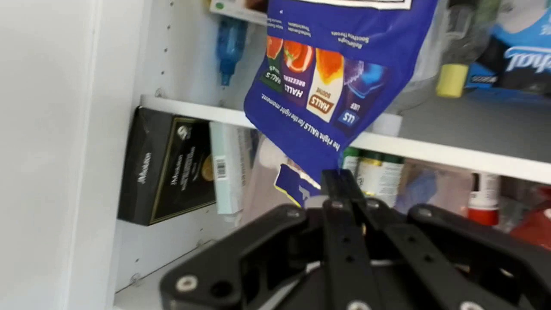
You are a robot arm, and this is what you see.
> how far away is the spot at pixel (x=153, y=260) from the camera in this shot
(in meters) Tell me briefly.
Roughly 0.535 m.
> How far back from the lens is the spot at pixel (x=105, y=185)? (in meters) Answer in a sentence.
It's about 0.357 m away.
> How far away from the viewer does the spot at pixel (x=223, y=102) sit? (in meters) Answer in a sentence.
I'd say 0.608 m.
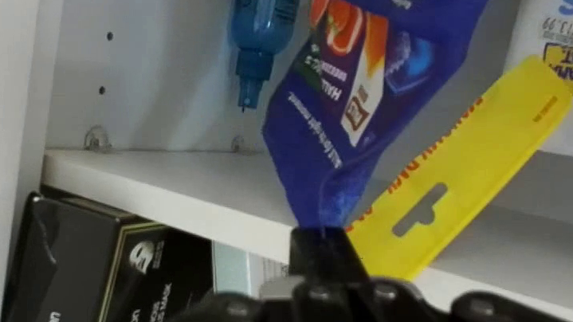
> how far away is the spot at pixel (x=294, y=291) from the camera in this shot
(in meters) Tell me briefly.
Roughly 0.130 m.
> How far back from the lens is the spot at pixel (x=92, y=88)? (in meters) Answer in a sentence.
It's about 0.332 m away.
> How far away from the viewer does the spot at pixel (x=406, y=293) sit? (in meters) Answer in a sentence.
I'd say 0.130 m.
